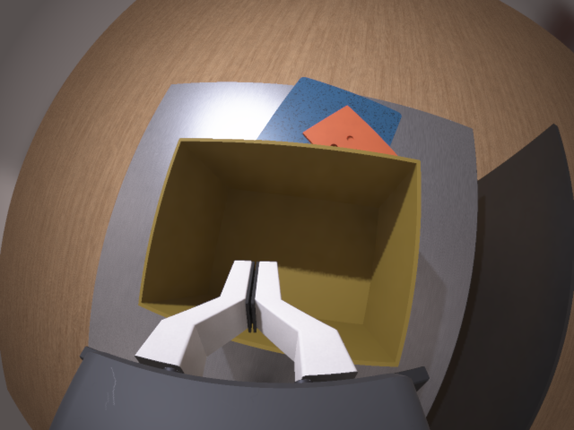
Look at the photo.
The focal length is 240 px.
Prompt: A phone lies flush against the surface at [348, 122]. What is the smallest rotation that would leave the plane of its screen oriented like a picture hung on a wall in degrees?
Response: 90

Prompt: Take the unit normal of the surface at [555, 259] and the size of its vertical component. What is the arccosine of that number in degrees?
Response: 90

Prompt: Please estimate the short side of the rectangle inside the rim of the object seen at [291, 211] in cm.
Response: 22.0

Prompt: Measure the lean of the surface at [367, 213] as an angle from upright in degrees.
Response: 90

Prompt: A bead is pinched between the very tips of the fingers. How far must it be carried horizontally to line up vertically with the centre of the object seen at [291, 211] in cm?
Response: 4.0

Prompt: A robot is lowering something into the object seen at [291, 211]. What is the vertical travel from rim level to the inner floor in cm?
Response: 19.6

